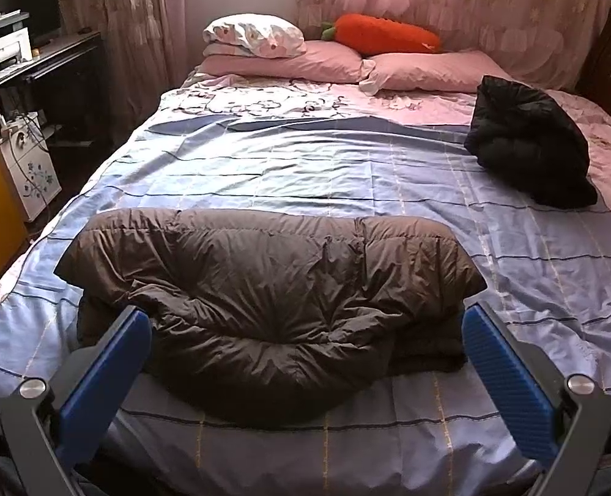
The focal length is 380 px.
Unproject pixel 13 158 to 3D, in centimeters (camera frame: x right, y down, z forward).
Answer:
(-114.4, -30.6, 110.9)

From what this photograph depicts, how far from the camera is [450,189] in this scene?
2.517 ft

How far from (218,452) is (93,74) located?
1.809m

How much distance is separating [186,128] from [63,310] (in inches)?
24.88

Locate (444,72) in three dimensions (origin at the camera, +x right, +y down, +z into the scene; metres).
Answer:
(0.516, -0.632, 1.201)

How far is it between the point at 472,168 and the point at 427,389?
1.964 ft

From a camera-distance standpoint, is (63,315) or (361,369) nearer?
(361,369)

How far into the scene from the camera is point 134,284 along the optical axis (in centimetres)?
42.7

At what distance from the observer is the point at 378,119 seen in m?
0.978

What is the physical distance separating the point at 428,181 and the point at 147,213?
1.912ft

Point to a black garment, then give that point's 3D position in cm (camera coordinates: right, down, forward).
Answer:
(529, 151), at (49.7, -20.0, 70.5)

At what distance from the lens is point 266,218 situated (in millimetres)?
511

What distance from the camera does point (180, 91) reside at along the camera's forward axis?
118.9cm

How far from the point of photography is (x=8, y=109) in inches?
45.32

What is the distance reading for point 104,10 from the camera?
1.325 m

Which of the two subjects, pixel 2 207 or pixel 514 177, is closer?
pixel 514 177

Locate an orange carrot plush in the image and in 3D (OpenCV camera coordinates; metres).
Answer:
[388, 35], at (0.341, -0.854, 1.319)

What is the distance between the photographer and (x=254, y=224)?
1.625 ft

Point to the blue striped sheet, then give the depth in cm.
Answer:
(315,181), 77.6 cm

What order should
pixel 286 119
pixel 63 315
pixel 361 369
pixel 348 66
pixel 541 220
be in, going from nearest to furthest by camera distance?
pixel 361 369, pixel 63 315, pixel 541 220, pixel 286 119, pixel 348 66
